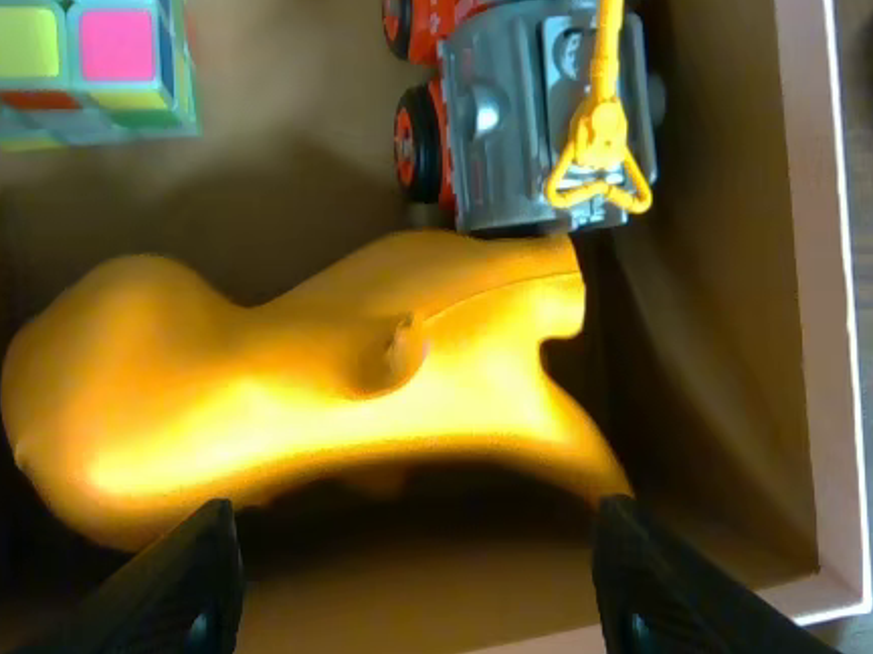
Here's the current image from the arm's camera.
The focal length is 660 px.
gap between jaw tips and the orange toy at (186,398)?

7.0 cm

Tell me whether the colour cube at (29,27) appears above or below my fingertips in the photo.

above

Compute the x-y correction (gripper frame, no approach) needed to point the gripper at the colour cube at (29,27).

left: 8.2 cm, then up: 6.4 cm

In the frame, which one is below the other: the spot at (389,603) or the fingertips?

the spot at (389,603)

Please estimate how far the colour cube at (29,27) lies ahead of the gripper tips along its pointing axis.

7.7 cm

